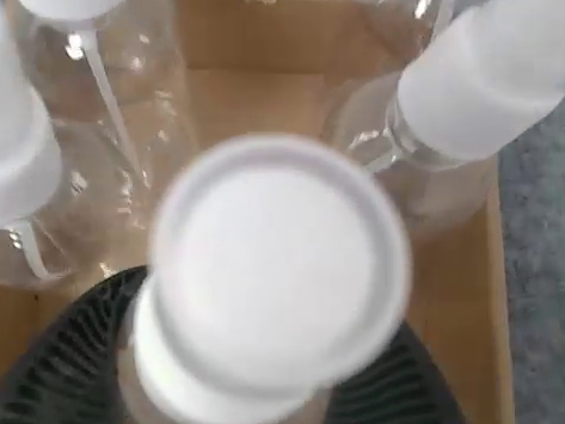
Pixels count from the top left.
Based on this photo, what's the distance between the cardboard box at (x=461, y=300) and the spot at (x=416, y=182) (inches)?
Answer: ~2.8 in
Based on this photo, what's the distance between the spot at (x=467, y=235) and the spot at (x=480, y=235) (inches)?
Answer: ~0.3 in
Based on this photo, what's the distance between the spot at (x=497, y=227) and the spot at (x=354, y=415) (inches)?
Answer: ~3.7 in
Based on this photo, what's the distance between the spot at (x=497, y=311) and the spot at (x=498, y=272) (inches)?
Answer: ~0.4 in
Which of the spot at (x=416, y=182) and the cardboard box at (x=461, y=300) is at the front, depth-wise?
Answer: the spot at (x=416, y=182)
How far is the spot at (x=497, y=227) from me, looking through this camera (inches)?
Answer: ~6.4 in
